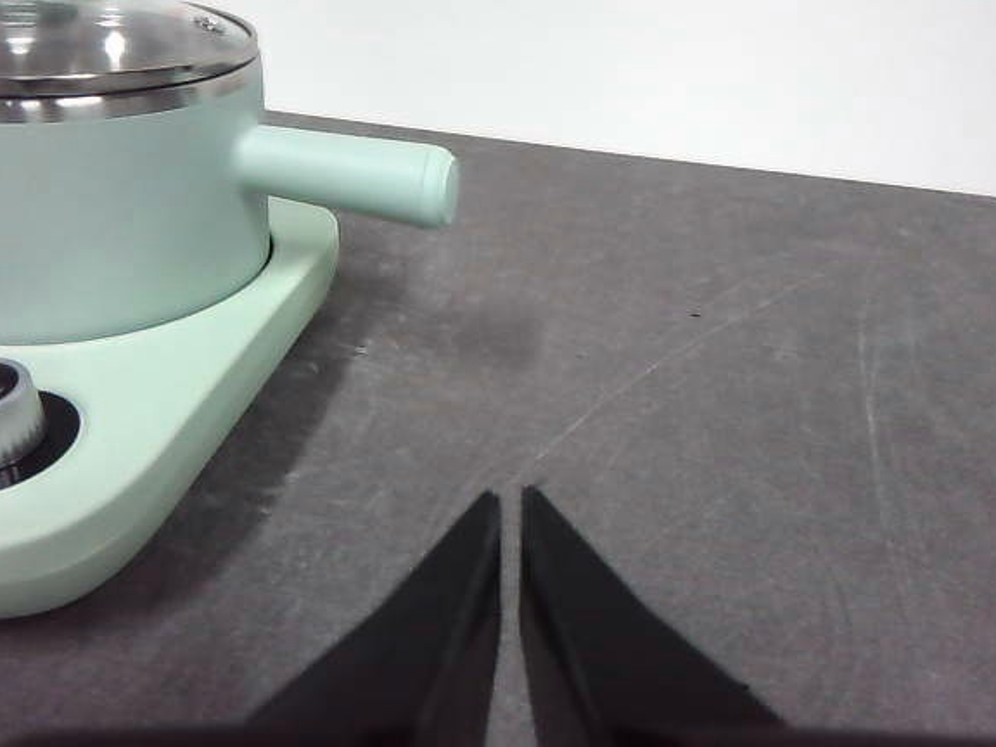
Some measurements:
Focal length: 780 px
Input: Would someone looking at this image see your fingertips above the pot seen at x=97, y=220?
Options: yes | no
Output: no
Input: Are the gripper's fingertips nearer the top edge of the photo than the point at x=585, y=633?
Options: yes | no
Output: yes
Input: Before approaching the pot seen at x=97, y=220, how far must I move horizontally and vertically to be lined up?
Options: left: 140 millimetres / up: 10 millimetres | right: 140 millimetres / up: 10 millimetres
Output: left: 140 millimetres / up: 10 millimetres
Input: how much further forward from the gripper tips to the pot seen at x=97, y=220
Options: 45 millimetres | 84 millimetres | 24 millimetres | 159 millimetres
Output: 159 millimetres
